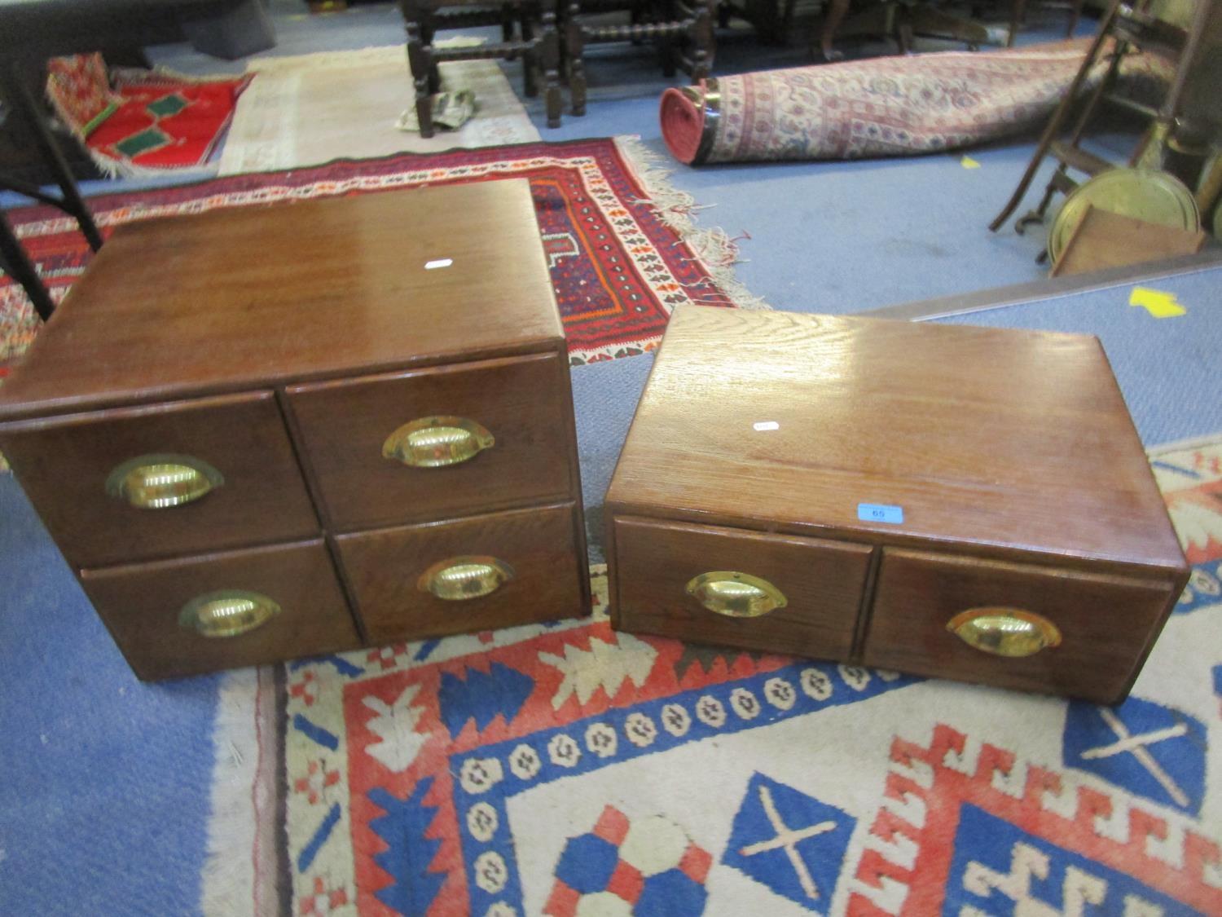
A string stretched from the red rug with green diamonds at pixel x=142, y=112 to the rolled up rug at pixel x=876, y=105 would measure 1.97 m.
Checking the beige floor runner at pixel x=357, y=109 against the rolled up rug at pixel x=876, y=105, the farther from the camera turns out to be the beige floor runner.
